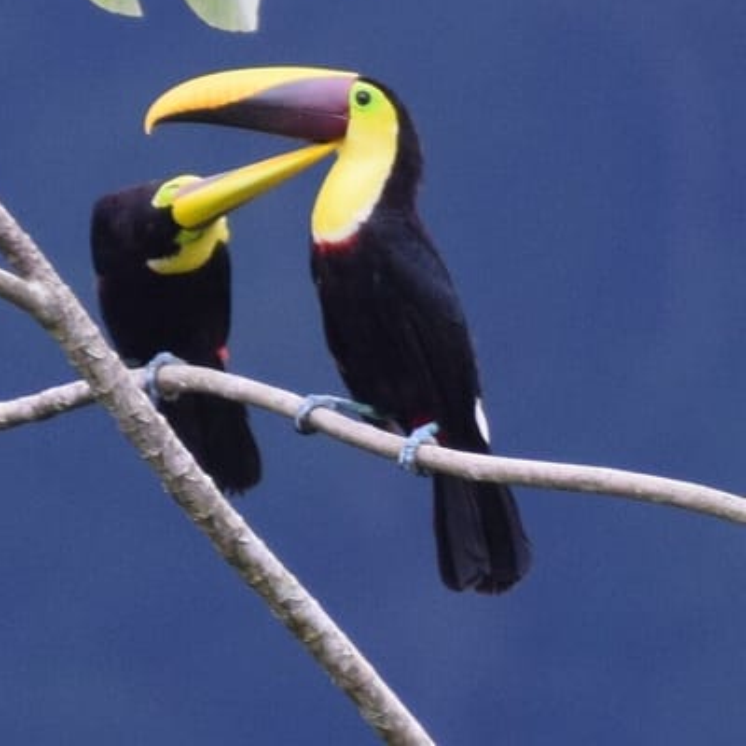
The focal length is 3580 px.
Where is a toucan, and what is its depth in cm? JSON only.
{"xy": [381, 286], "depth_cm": 272.0}
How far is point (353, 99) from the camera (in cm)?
278.9
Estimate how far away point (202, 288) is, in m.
3.06
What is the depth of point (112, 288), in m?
3.03
